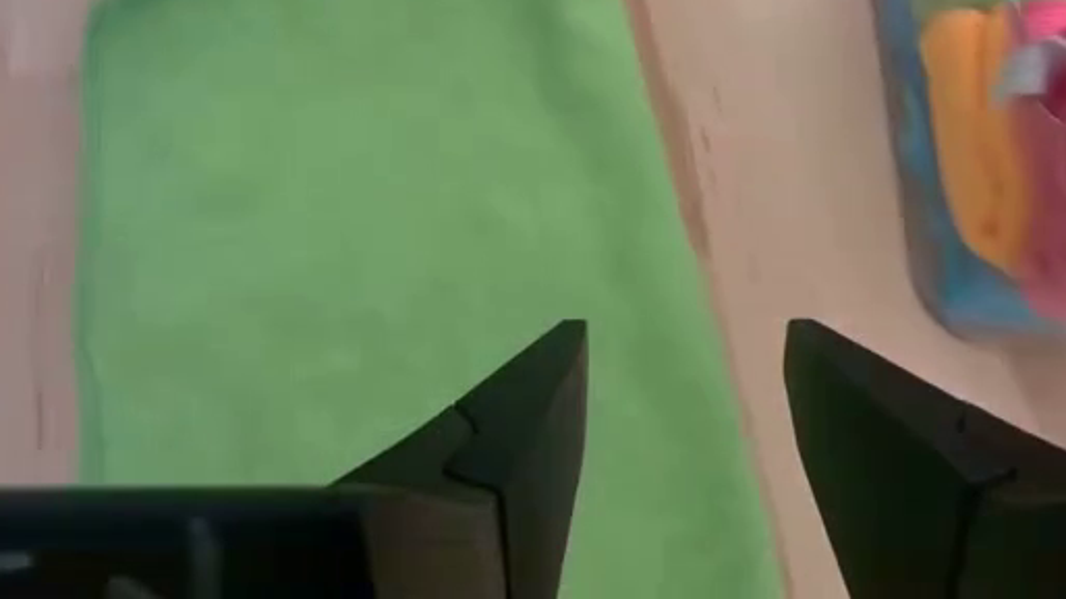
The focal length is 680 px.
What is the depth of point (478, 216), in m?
0.239
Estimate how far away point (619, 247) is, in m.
0.246
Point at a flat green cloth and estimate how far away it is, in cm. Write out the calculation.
Location: (370, 183)
Edges: (78, 283), (691, 252)
Size in the image = sqrt((691 - 78)^2 + (283 - 252)^2) = 614 px
Real size: about 19.7 cm
Distance = focal length * real size / size in the image = 680 * 19.7 / 614 = 21.8 cm
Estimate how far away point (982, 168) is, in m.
0.234
